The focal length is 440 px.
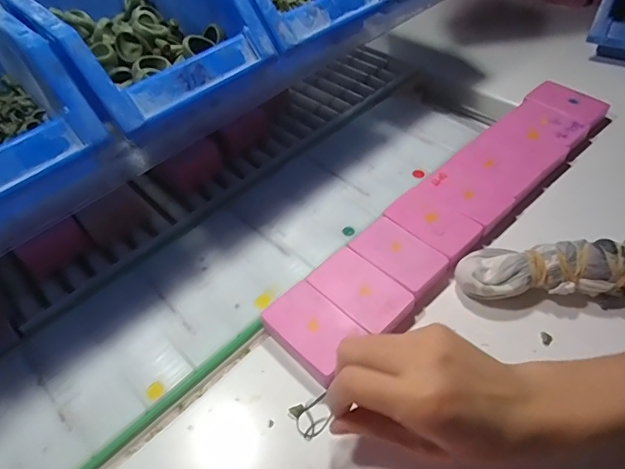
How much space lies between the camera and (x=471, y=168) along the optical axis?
394mm

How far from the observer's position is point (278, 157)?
0.454m

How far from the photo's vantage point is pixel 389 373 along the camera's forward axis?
22.0cm

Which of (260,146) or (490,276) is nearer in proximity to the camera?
(490,276)

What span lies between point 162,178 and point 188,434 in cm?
25.7

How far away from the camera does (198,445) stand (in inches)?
10.94

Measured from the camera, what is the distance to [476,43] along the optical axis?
584 millimetres

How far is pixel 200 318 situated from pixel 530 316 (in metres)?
0.241

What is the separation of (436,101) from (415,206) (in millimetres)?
202

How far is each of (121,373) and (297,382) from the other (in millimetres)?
122

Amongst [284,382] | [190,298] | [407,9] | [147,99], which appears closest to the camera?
[147,99]

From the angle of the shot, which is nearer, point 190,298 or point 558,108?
point 190,298

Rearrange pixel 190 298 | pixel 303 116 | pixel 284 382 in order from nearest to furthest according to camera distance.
pixel 284 382 → pixel 190 298 → pixel 303 116

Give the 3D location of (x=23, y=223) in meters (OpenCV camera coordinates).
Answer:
(-0.180, -0.007, 0.275)

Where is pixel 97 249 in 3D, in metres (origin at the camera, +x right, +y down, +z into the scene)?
(-0.188, 0.013, 0.386)

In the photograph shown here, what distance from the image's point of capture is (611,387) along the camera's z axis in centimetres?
23.1

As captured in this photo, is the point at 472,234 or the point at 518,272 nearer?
the point at 518,272

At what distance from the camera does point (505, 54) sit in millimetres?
554

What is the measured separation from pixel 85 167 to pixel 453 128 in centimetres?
34.6

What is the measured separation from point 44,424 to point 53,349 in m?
0.057

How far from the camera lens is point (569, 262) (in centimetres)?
30.7

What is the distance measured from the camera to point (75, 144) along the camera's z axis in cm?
25.7

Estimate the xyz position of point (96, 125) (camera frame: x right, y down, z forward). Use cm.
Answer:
(-12.7, -6.4, 25.9)
